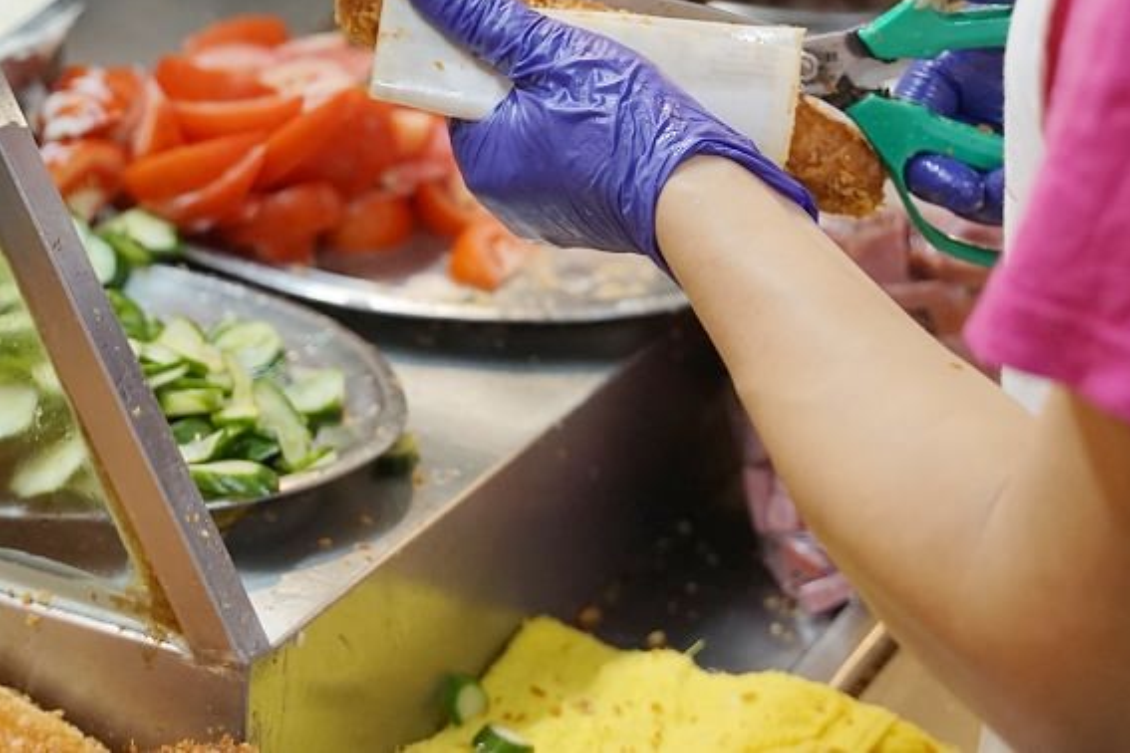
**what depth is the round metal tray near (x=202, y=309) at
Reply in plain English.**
I'd say 5.1ft.

